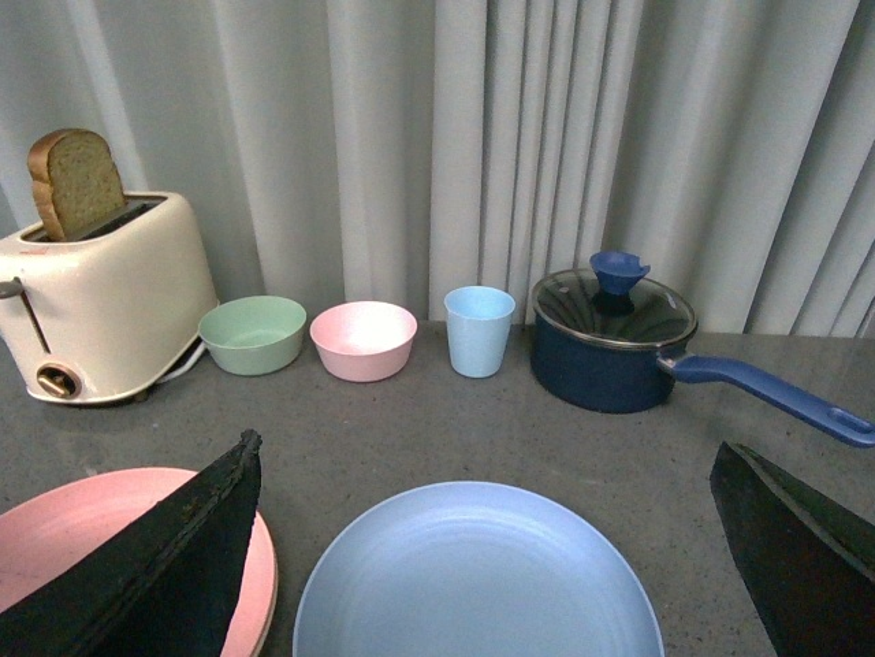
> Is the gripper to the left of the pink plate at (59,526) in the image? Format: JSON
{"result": false}
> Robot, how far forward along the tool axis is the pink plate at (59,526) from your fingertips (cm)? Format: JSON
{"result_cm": 19.4}
